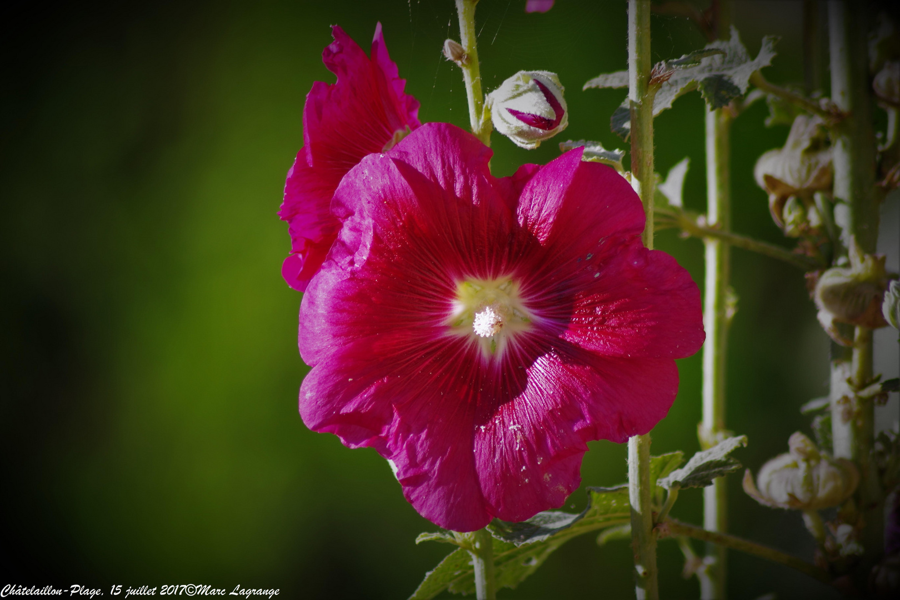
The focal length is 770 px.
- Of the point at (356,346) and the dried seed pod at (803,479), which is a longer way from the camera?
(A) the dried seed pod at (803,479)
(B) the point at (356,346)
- A
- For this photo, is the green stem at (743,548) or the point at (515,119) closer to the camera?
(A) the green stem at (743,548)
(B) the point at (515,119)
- B
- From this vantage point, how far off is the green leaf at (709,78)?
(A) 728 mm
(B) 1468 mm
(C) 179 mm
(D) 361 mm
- C
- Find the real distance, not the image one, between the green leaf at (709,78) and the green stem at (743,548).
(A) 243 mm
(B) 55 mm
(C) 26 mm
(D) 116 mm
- D
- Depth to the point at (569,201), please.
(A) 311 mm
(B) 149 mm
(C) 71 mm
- B
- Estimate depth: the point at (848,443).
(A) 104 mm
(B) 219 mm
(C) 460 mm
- B
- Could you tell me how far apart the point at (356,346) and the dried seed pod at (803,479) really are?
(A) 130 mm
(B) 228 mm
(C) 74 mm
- A
